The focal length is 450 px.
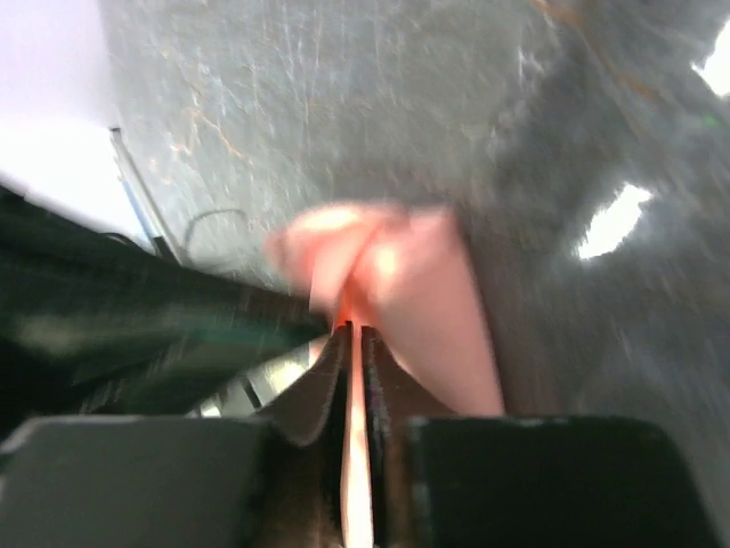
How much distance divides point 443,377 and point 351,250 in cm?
4.3

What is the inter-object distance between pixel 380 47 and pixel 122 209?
2.223 feet

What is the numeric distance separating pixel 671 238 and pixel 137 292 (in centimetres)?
11.1

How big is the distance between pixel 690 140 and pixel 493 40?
0.044m

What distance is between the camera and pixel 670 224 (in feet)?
0.248

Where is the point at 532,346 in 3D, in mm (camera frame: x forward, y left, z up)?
(107, -41, -17)

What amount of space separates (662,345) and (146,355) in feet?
0.380

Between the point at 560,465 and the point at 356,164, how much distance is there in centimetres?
12.6

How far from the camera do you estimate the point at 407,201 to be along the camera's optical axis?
0.430 feet

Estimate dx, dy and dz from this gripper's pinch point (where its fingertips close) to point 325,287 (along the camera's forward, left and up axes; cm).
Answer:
(-1.7, 0.9, 1.7)

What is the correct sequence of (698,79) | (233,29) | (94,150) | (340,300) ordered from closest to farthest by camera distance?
(698,79), (340,300), (233,29), (94,150)

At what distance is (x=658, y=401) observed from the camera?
0.281 ft

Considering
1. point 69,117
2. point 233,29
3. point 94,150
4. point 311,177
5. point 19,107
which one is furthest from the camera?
point 94,150

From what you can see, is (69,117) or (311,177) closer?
(311,177)

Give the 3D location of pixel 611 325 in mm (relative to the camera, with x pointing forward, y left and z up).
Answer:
(89, -50, -10)

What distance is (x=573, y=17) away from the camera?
79 mm

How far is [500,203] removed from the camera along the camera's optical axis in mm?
104

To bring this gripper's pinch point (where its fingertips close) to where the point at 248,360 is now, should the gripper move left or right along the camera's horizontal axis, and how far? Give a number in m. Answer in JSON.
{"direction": "left", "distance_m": 0.031}

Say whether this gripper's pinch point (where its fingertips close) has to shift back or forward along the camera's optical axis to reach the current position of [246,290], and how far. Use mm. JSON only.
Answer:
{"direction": "back", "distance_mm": 25}

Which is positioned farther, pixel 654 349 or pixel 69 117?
pixel 69 117

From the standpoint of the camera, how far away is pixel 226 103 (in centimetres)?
22.7

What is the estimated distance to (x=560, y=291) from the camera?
97 millimetres

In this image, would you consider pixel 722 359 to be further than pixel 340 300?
No

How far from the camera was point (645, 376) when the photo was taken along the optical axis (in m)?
0.086

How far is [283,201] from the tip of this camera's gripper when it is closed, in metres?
0.083

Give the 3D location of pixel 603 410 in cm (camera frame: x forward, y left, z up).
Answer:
(9.6, -5.2, -2.9)

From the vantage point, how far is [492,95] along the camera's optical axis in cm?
9.7
